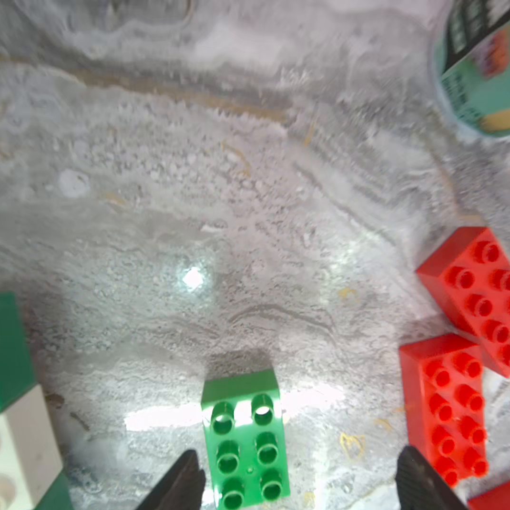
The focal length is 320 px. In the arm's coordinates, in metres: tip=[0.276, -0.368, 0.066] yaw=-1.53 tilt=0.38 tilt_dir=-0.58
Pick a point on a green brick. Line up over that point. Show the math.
Green brick: pixel (242, 408)
Going straight down, the gripper lands at: (280, 396)
Error right in the image ≈ -0.015 m
Error up in the image ≈ -0.002 m
Image right, in the arm's axes = (cos(yaw), sin(yaw)) = (cos(-1.53), sin(-1.53)) = (0.041, -0.999)
Image up, in the arm's axes = (-sin(yaw), cos(yaw)) = (0.999, 0.041)
Move = error right × image right + error up × image up = -0.015 × (0.041, -0.999) + (-0.002) × (0.999, 0.041) = (-0.003, 0.015) m
New position = tip + move = (0.276, -0.368) + (-0.003, 0.015) = (0.273, -0.353) m
Distance to move = √((-0.003)² + 0.015²) = 0.015 m
Lined up before the move (within 0.02 m)? 0.015 < 0.02, so yes
